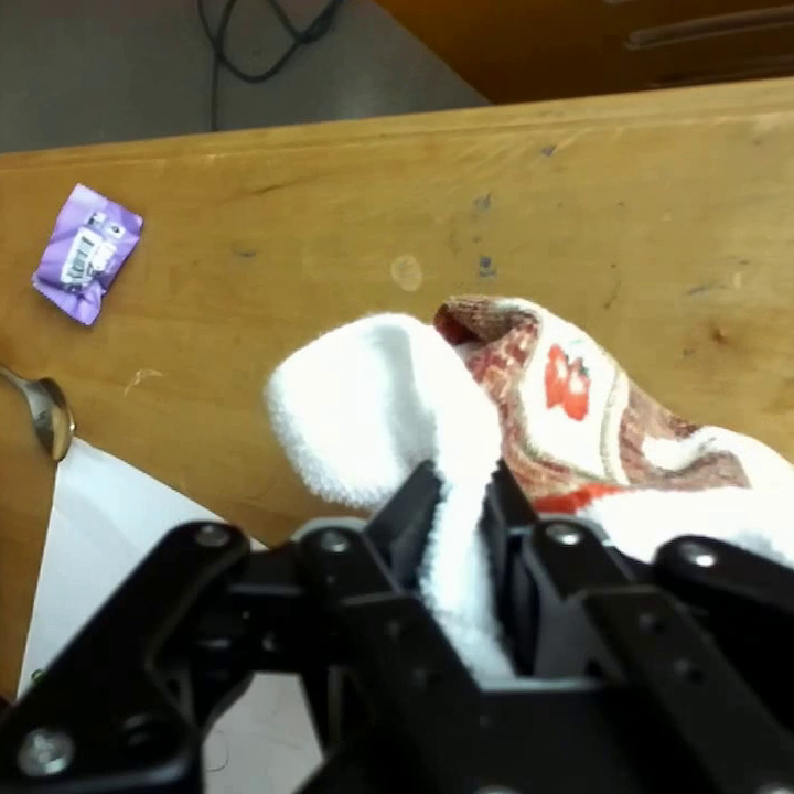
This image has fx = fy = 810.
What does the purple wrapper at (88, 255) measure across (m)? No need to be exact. Roughly 0.04 m.
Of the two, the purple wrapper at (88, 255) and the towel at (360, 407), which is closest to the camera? The towel sits closer.
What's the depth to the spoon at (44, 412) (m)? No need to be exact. Depth: 0.49 m.
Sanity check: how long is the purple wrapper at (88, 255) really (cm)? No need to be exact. It measures roughly 7 cm.
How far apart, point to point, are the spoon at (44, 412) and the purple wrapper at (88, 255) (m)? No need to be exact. Estimated: 0.10 m.
